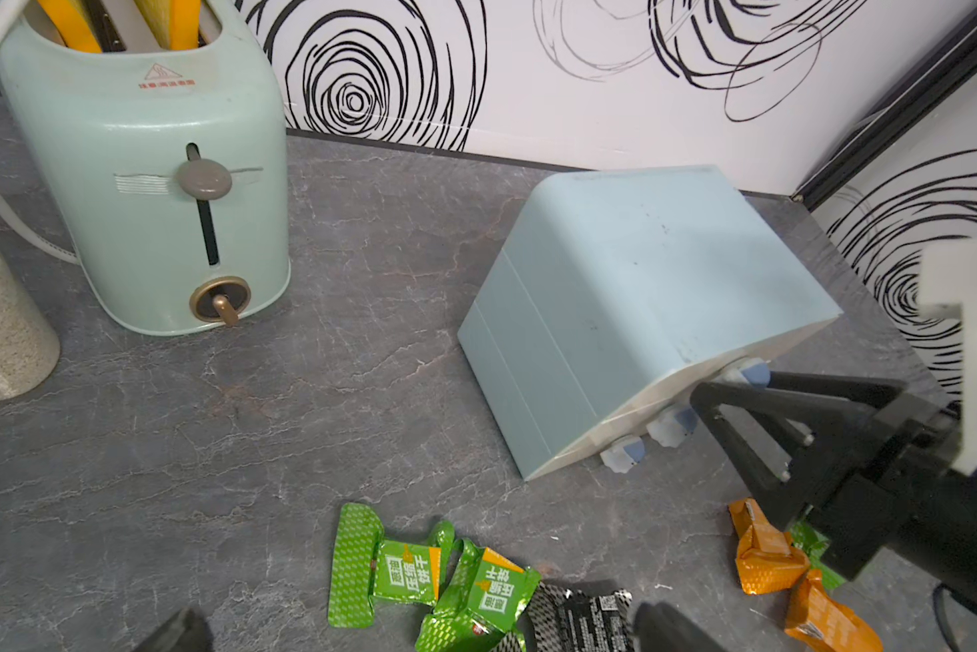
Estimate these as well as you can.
Q1. Should a planner that only sees the right half of the picture be able to grasp the mint-green toaster?
A1. no

Q2. Reading the scene right to left like a line of text, which comes first, the green cookie packet located at (380,568) or the mint-green toaster?
A2. the green cookie packet

Q3. Turning the picture a quarter turn counterclockwise, is the black checkered cookie packet located at (584,645) then below or above the green cookie packet located at (380,568)?
A3. above

Q4. Which direction, right or left, do you sweep the black checkered cookie packet located at (584,645) to get it closer to the gripper, as the camera sees it?
A4. left

